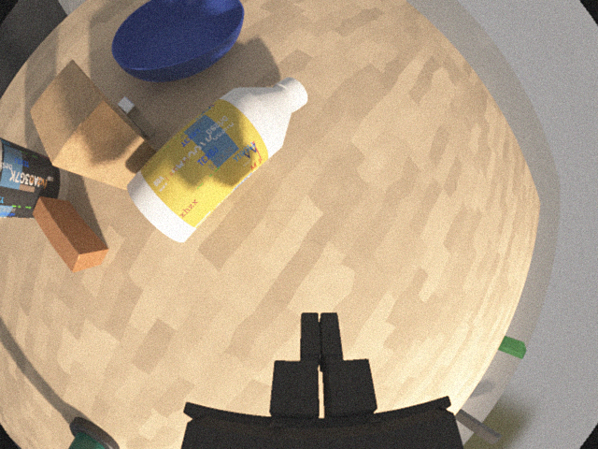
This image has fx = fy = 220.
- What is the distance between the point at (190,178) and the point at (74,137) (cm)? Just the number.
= 8
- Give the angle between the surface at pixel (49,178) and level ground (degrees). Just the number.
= 90
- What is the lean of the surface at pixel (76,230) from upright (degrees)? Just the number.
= 0
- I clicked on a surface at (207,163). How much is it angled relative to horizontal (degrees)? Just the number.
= 21
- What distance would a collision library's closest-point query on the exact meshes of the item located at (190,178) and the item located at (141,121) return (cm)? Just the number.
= 4
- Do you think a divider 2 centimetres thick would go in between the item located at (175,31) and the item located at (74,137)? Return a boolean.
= true
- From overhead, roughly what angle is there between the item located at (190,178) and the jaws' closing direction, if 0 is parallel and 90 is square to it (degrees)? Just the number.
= 46
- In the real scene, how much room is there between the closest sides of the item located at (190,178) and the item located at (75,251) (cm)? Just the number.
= 7
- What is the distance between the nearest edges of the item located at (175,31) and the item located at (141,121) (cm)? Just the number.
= 3
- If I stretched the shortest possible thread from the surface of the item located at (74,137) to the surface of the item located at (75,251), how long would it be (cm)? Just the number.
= 6
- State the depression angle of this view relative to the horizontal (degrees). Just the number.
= 75
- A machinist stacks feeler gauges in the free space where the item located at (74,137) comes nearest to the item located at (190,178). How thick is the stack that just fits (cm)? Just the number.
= 1
